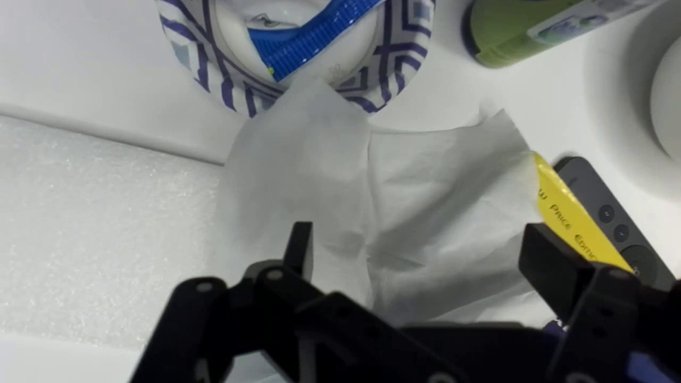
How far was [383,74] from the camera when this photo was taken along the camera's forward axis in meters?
0.23

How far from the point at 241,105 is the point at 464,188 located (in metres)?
0.15

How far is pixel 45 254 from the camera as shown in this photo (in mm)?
216

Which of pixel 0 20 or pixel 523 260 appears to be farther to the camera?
pixel 0 20

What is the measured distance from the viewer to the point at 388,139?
0.25m

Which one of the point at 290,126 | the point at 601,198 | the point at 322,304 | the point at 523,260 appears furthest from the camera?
the point at 601,198

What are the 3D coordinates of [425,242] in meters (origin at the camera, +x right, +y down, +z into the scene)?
(0.048, 0.029, 0.230)

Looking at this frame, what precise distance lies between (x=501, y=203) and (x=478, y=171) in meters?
0.04

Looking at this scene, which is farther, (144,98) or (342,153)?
(144,98)

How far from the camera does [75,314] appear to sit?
0.22m

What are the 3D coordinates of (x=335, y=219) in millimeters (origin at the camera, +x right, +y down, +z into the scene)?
(-4, 13, 194)

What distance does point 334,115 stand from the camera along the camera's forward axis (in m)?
0.19

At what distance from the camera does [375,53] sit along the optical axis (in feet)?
0.81

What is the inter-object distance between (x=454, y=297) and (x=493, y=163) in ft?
0.30

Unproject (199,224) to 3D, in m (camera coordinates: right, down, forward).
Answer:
(-0.085, 0.018, 0.231)

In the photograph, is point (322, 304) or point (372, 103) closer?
point (322, 304)

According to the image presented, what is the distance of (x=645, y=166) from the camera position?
0.29m

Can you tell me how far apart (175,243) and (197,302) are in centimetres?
14.1

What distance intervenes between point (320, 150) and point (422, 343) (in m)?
0.12

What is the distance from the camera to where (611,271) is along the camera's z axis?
118mm

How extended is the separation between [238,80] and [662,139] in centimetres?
28.9

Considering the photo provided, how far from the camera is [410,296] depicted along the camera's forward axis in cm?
22.0

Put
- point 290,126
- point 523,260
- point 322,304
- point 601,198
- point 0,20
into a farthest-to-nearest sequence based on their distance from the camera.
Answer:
1. point 601,198
2. point 0,20
3. point 290,126
4. point 523,260
5. point 322,304
